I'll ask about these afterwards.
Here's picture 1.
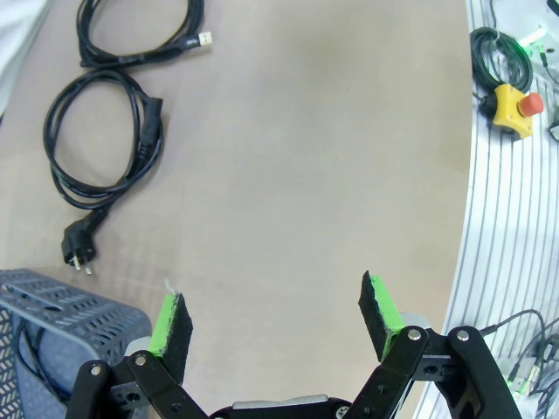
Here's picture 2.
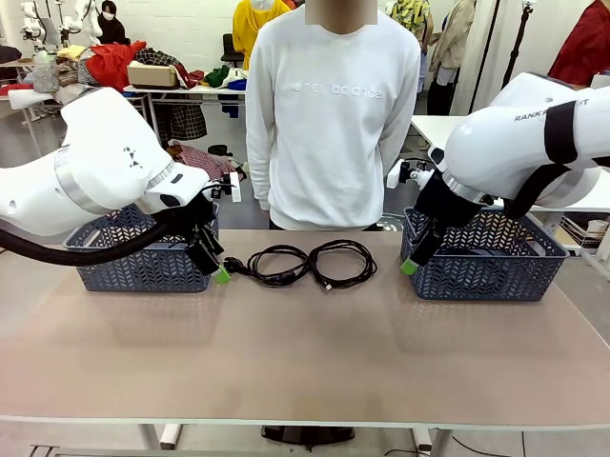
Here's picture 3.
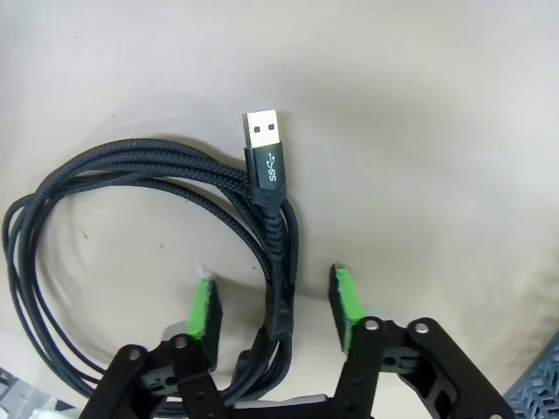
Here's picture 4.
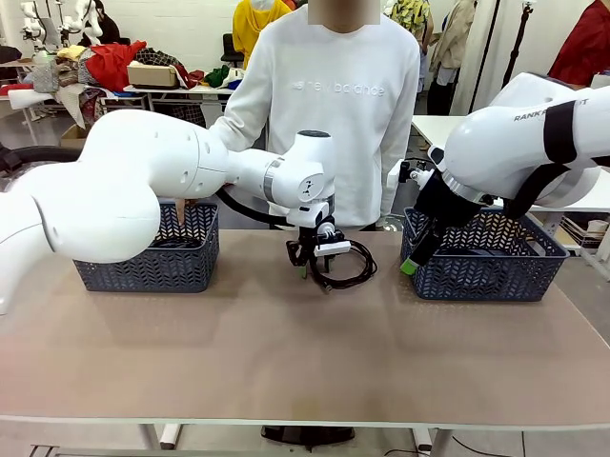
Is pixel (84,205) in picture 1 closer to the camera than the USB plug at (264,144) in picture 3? No.
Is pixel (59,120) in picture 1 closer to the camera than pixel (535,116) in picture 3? No.
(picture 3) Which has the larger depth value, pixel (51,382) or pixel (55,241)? Pixel (51,382).
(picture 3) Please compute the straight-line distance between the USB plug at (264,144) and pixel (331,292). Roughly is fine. 78 millimetres.
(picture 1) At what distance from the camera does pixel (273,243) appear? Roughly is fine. 303 millimetres.
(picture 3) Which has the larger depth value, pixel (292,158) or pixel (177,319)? Pixel (177,319).
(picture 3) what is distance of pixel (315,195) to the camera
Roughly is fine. 135 millimetres.
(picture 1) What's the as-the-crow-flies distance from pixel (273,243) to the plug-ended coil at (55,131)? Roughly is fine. 283 millimetres.
